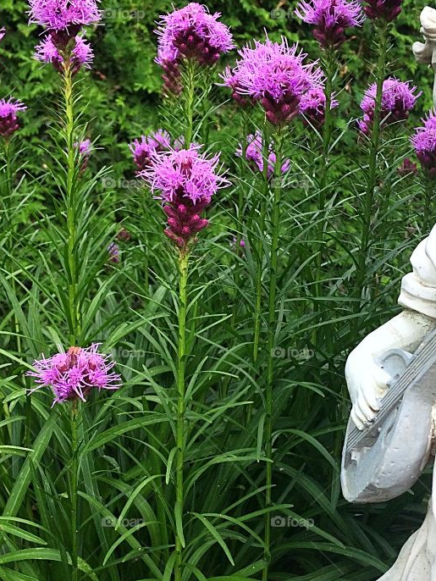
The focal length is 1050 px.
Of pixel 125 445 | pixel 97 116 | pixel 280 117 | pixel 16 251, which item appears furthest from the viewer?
pixel 97 116

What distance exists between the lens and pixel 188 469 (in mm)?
2765

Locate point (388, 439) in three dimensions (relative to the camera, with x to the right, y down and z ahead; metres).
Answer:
(0.31, 0.27, 1.87)

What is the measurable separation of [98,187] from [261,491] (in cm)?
292

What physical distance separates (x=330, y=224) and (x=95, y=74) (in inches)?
118

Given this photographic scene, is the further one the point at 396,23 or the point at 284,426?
the point at 396,23

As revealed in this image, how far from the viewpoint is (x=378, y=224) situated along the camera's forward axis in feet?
10.4

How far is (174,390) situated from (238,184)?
935 millimetres

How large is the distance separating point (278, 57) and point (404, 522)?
1362 millimetres

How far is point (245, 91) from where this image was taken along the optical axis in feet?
9.52

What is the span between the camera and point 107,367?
2.21m

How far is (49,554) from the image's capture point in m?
2.42

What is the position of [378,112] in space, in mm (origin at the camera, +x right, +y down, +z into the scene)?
(434, -483, 2826)

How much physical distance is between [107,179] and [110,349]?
2.25 meters

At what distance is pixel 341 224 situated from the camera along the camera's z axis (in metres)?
3.72

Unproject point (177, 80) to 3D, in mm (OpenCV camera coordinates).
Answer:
(-120, -627, 3142)

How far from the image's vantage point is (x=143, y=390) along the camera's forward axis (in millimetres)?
2996

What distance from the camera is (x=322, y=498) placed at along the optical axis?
265 cm

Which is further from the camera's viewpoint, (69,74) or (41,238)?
(41,238)

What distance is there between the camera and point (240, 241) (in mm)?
3054

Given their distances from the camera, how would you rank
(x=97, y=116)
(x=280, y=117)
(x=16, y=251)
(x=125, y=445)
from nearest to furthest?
(x=280, y=117) < (x=125, y=445) < (x=16, y=251) < (x=97, y=116)

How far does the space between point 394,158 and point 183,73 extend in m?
0.72

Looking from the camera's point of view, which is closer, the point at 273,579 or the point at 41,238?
the point at 273,579
